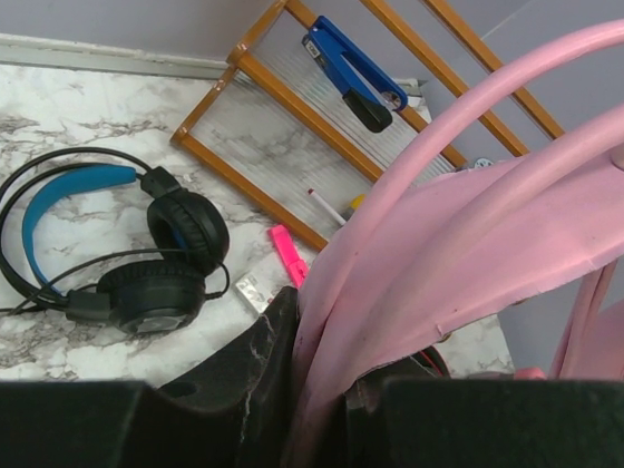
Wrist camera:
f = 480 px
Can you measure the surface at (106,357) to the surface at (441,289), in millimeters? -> Best guess: 506 mm.
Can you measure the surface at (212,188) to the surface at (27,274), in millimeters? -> Best guess: 232 mm.
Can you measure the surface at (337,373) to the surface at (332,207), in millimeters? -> Best guess: 652 mm.
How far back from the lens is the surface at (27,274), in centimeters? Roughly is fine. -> Approximately 50 cm.
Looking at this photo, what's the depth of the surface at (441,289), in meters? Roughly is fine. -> Maybe 0.09 m.
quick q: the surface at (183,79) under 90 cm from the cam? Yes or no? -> yes
